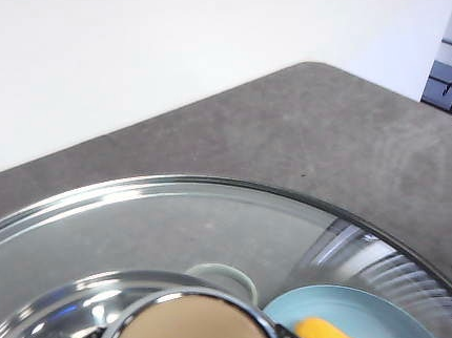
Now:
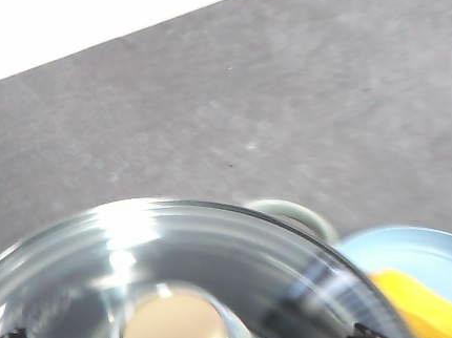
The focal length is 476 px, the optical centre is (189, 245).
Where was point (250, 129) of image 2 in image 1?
[209, 209]
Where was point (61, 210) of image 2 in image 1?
[55, 277]
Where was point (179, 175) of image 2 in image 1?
[151, 247]
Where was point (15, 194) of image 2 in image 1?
[17, 265]
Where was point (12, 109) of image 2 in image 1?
[15, 196]
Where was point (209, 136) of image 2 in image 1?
[176, 215]
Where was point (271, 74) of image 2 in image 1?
[227, 163]
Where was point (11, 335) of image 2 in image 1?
on the gripper
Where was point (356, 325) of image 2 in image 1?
on the gripper
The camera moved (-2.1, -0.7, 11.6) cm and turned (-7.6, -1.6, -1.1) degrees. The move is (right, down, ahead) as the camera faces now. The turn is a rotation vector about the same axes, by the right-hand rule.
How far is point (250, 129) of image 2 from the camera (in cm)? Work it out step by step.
Same point in image 1: (209, 209)
Lens distortion: small
Without the rotation = (209, 209) rotated by (7.6, 1.6, 1.1) degrees = (224, 145)
Disparity in x = 224 - 250 = -26 px
Pixels from centre = 224 - 189 = 35 px
Depth = (focal length * move right - pixels from centre * move ahead) / disparity = (476 * (-2.1) - 35 * 11.6) / (-26) = (-999.6 - 406) / (-26) = -1405.6 / (-26) = 54.1 cm
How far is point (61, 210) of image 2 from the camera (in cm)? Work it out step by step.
Same point in image 1: (55, 277)
Lens distortion: small
Without the rotation = (55, 277) rotated by (7.6, 1.6, 1.1) degrees = (69, 211)
Disparity in x = 69 - 61 = 8 px, too small to triangulate
Depth ≈ 46.8 cm
